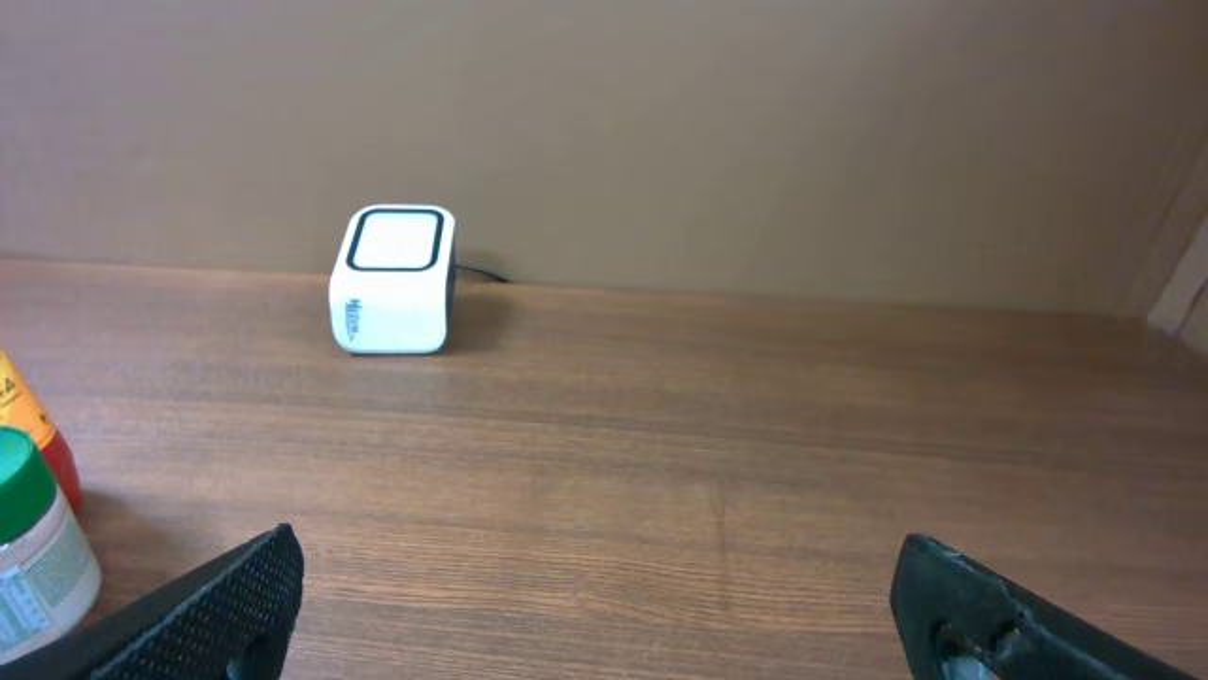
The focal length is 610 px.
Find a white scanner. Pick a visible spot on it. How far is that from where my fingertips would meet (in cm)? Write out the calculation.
Where the fingertips would meet: pixel (596, 563), depth: about 9.5 cm
White scanner: pixel (391, 274), depth: about 48.0 cm
Forward = object depth - fingertip depth = 48.0 - 9.5 = 38.5 cm
Right of the fingertips: about -16.2 cm
Down from the fingertips: about -8.4 cm
Straight-line distance = sqrt(forward^2 + right^2 + down^2) = sqrt(38.5^2 + (-16.2)^2 + (-8.4)^2) = 42.6 cm
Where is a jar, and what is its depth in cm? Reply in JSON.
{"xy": [48, 560], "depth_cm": 23.7}
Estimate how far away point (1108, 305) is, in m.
0.63
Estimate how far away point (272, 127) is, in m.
0.57
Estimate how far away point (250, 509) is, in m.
0.34
